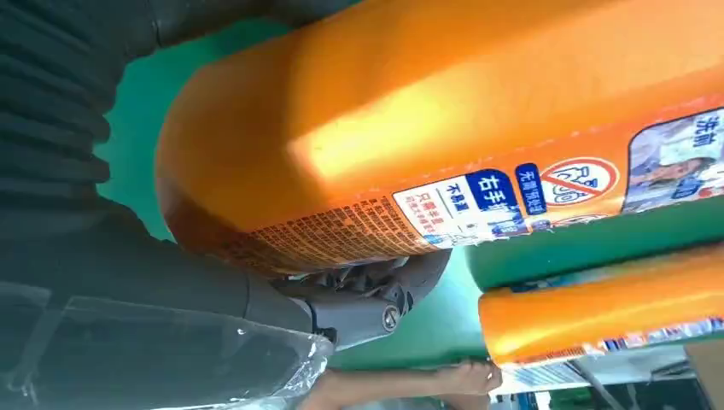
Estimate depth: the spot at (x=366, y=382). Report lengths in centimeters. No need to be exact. That's 68 centimeters.
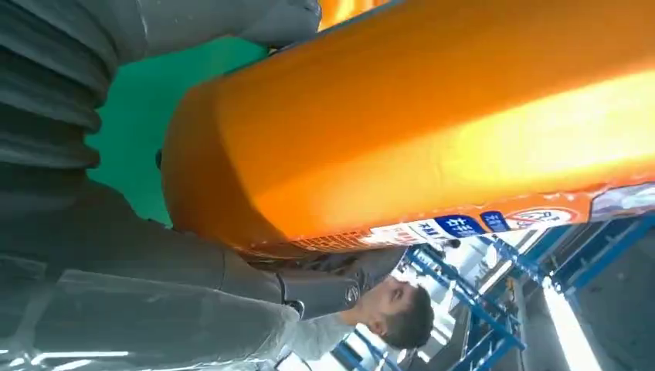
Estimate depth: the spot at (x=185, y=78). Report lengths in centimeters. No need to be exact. That's 28 centimeters.
